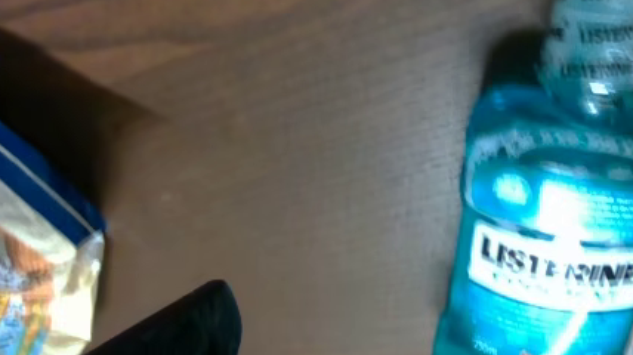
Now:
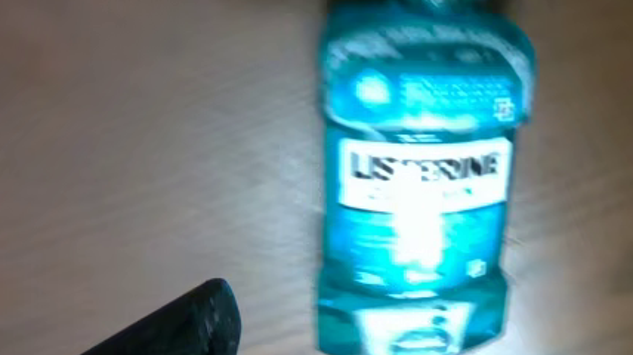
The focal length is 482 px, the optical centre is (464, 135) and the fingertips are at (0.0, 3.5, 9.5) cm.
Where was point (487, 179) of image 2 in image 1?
[620, 287]
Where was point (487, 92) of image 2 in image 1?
out of view
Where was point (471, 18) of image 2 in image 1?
[629, 129]
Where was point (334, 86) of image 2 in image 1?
[475, 177]
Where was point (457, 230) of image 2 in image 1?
[579, 327]
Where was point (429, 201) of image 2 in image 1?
[553, 296]
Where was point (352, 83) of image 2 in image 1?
[493, 178]
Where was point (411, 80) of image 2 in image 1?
[553, 188]
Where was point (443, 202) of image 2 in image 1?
[568, 300]
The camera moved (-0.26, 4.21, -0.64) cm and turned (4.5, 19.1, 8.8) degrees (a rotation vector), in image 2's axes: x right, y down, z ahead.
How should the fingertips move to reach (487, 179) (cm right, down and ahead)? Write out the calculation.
In image 1: (620, 287)
Lens distortion: small
Without the rotation = (620, 287) rotated by (-4.5, -19.1, -8.8) degrees = (480, 307)
Disparity in y = 307 - 179 = 128 px
Pixels from centre = 307 - 135 = 172 px
Depth = (focal length · move down - pixels from centre · move ahead) / disparity = (482 · 4.21 - 172 · (-0.64)) / 128 = (2029.22 - (-110.08)) / 128 = 2139.3 / 128 = 16.7 cm
Right of the camera = (x - centre x) · depth / focal length = (487 - 464) · 16.7 / 482 = 0.8 cm
Down from the camera = (y - centre y) · depth / focal length = (179 - 135) · 16.7 / 482 = 1.5 cm
From the fingertips = (right, down, depth) - fingertips = (0.8, 1.5, 16.7) - (0.0, 3.5, 9.5) = (0.8, -2.0, 7.2) cm
If I closed now, would that point be between the fingertips? no
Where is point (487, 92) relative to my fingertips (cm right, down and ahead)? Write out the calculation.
In image 1: out of view, so can't triangulate
Depth by eye ≈ 15.2 cm
Right of the camera = (x - centre x) · depth / focal length = (487 - 464) · 15.2 / 482 = 0.7 cm
Down from the camera = (y - centre y) · depth / focal length = (92 - 135) · 15.2 / 482 = -1.4 cm
From the fingertips = (right, down, depth) - fingertips = (0.7, -1.4, 15.2) - (0.0, 3.5, 9.5) = (0.7, -4.9, 5.7) cm
If I closed now, would that point be between the fingertips? no
